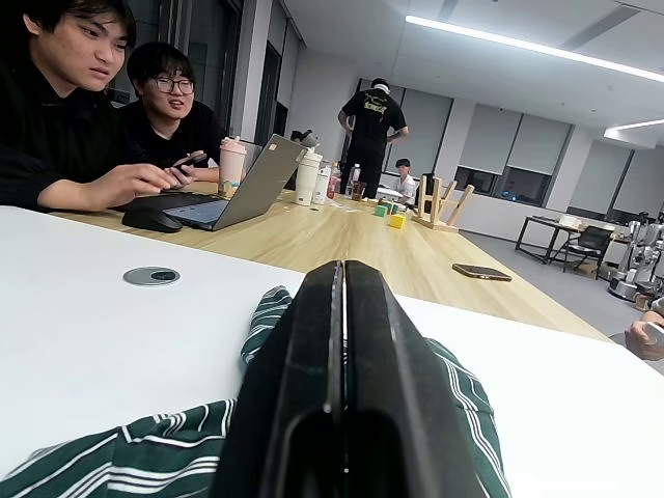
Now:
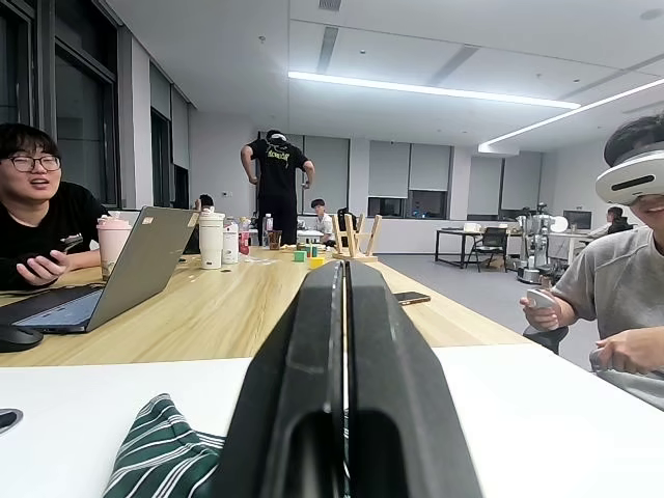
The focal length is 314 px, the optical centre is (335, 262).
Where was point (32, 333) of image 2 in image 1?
[175, 221]
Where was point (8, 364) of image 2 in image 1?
[160, 240]
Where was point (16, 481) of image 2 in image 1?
[180, 315]
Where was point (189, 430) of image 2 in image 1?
hidden
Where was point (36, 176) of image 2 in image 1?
[174, 98]
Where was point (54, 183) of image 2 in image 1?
[187, 105]
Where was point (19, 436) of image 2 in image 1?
[178, 288]
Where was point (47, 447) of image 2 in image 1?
[199, 300]
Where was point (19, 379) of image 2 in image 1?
[171, 251]
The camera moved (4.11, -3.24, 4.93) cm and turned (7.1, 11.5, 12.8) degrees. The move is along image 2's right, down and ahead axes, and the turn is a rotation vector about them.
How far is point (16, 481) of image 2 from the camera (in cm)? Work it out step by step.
In image 1: (180, 315)
Lens distortion: too large to triangulate
Depth: about 22.9 cm
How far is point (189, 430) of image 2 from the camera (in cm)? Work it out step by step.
In image 1: hidden, so can't triangulate
Depth: about 26.2 cm
